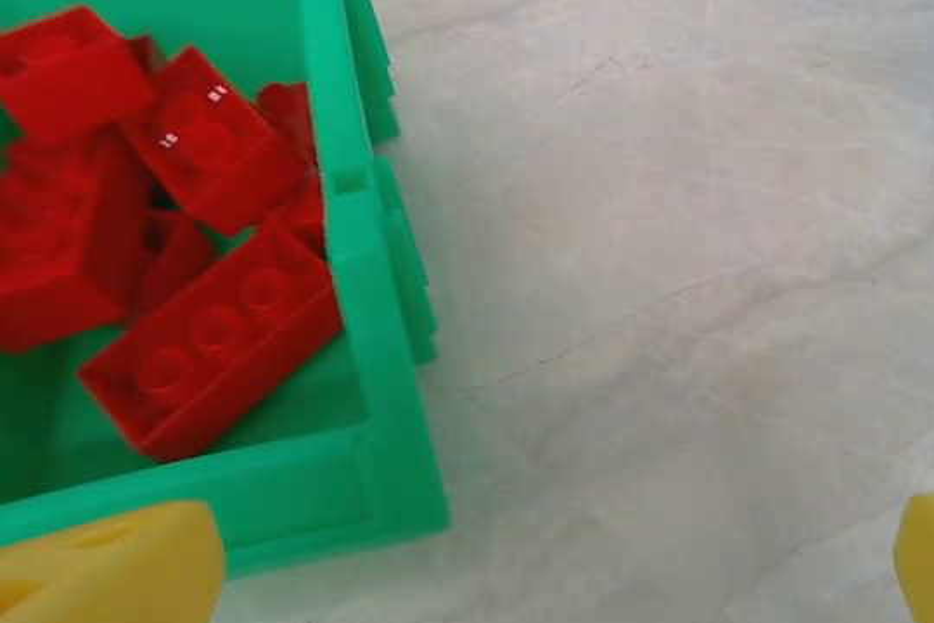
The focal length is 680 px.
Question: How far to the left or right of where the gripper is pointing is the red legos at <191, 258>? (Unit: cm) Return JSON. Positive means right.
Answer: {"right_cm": -10.7}

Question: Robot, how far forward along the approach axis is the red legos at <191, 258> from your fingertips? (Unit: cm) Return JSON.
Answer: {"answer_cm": 11.4}

